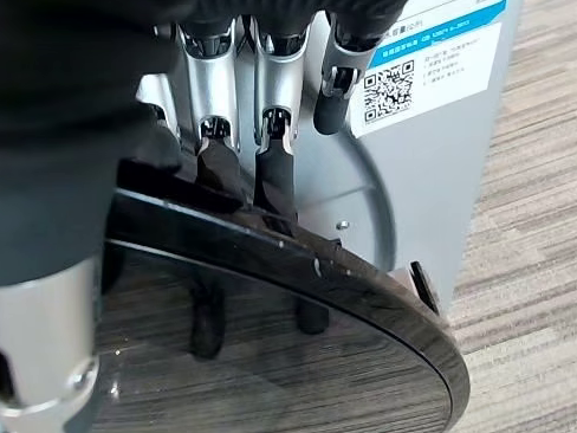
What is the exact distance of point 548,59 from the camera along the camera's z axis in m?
0.991

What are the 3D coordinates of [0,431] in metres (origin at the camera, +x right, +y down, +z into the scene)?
(-0.117, 0.088, 0.138)

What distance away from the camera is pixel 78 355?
86 millimetres

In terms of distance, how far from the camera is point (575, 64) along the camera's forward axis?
96.1cm

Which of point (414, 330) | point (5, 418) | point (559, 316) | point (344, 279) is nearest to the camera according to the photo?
point (5, 418)

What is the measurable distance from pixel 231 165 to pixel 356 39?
0.060 metres

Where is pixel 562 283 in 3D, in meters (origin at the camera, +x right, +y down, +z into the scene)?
(0.418, 0.103, 0.627)

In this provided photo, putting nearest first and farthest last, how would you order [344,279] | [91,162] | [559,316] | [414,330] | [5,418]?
[91,162], [5,418], [344,279], [414,330], [559,316]

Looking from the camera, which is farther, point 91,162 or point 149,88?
point 149,88

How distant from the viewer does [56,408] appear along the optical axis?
0.092m

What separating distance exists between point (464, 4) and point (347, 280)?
15.0 cm

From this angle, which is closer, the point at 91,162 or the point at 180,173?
the point at 91,162

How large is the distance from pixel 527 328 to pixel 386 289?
55.8 cm

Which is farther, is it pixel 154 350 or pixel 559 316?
pixel 559 316

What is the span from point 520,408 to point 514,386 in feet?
0.093

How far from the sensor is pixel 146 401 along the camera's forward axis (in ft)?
0.513

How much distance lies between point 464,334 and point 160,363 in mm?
562

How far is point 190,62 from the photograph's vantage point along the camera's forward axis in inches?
5.53

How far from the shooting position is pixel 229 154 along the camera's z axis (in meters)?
0.142

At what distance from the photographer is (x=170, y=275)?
0.113 meters

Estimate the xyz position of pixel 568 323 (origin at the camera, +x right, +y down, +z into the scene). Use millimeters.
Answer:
(400, 154, 587)

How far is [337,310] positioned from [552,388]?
1.780 feet

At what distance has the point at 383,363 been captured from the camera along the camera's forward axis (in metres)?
0.179
